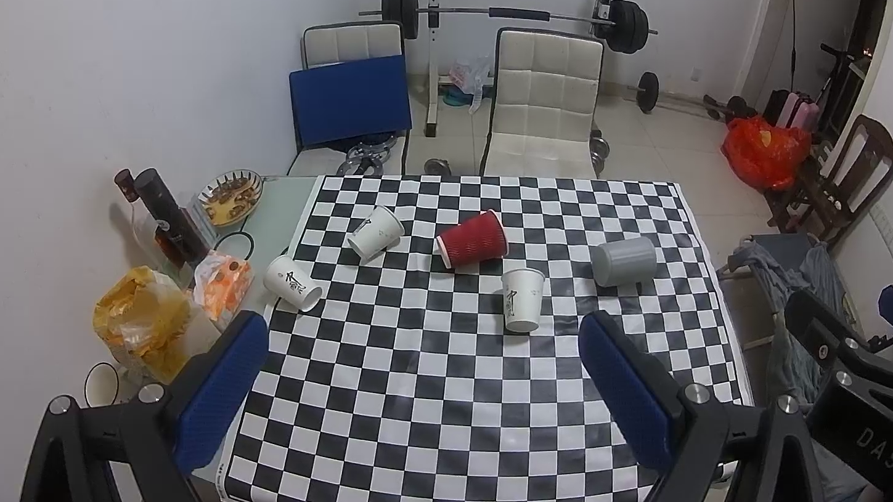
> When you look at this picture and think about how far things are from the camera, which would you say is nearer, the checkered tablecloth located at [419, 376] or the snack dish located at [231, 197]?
The checkered tablecloth, I think.
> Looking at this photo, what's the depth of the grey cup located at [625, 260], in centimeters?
Roughly 59.1 cm.
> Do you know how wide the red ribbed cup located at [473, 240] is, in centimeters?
I'd put it at 7.8 cm.
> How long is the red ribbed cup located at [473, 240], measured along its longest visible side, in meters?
Around 0.116 m long.
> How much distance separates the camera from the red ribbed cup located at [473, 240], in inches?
That's 25.3 in.
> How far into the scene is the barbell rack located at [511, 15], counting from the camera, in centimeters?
About 186.7 cm from the camera.
